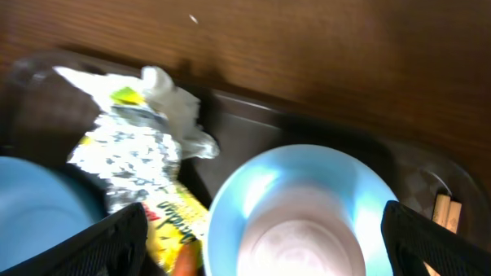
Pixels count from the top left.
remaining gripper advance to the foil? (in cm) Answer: ~8.7 cm
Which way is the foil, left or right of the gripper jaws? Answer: Left
